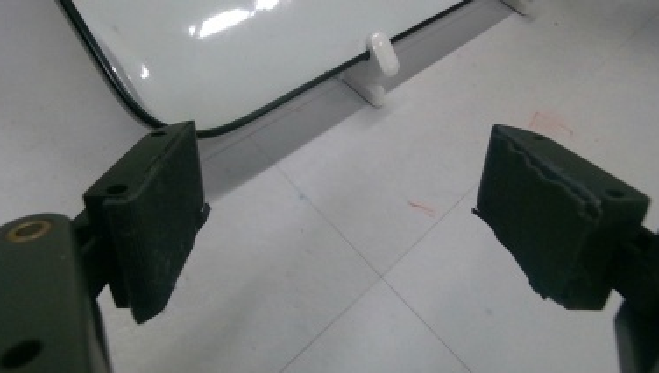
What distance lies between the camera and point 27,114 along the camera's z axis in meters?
0.170

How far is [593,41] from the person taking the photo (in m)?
0.296

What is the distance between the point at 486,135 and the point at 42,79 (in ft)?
0.771

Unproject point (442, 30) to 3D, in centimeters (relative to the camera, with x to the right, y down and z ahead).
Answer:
(7.9, -10.9, 26.6)

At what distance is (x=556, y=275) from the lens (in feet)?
0.274

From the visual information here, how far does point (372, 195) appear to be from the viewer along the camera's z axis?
0.182 metres

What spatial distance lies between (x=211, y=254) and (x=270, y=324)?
3.7 cm

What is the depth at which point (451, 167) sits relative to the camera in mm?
201

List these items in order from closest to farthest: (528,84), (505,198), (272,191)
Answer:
(505,198), (272,191), (528,84)

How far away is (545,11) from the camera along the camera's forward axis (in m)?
0.306

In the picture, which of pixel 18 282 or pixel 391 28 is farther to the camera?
pixel 391 28

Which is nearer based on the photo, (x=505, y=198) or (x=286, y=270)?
(x=505, y=198)

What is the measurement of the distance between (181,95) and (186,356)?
0.308 feet

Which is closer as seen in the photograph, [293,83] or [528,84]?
[293,83]

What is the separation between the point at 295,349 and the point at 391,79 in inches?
6.34

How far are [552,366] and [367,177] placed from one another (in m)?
0.109

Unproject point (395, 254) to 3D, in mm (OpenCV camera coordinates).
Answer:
(29, 30, 168)

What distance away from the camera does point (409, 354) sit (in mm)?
146

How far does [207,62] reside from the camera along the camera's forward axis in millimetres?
145

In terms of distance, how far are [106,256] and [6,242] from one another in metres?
0.016

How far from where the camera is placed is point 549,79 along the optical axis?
0.258 metres

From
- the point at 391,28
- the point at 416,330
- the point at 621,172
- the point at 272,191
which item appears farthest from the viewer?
the point at 621,172

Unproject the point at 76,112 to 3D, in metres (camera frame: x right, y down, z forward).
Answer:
(-0.120, -0.035, 0.176)
